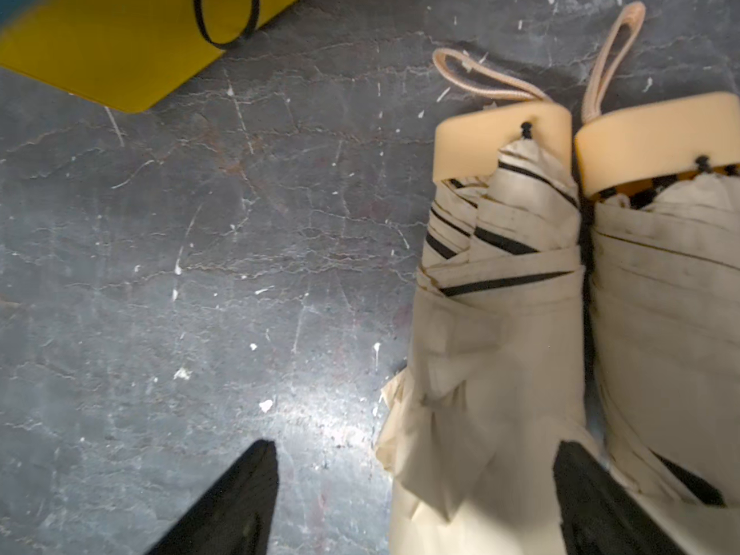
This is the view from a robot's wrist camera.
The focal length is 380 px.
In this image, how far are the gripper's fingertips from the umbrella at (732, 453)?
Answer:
The gap from the gripper tips to the umbrella at (732, 453) is around 8.7 cm.
